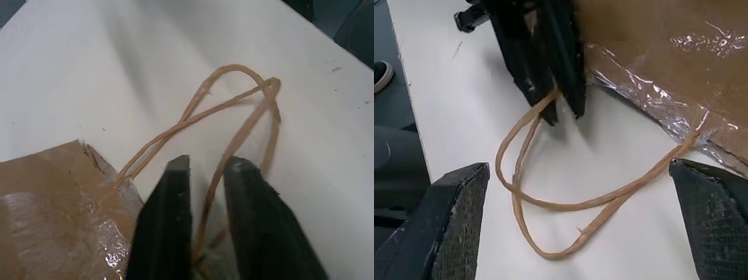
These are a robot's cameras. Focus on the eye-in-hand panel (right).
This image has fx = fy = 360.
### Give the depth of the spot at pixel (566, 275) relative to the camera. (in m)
Its depth is about 0.176 meters.

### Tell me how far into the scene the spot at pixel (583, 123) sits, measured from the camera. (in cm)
About 21.5 centimeters.

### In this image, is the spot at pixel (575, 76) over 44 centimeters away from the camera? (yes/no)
no

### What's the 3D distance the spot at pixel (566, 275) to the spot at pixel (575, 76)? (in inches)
Around 3.9 inches.

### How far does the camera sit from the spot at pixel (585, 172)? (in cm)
I'd estimate 20.1 centimeters.

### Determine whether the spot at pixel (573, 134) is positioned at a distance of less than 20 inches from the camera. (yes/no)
yes

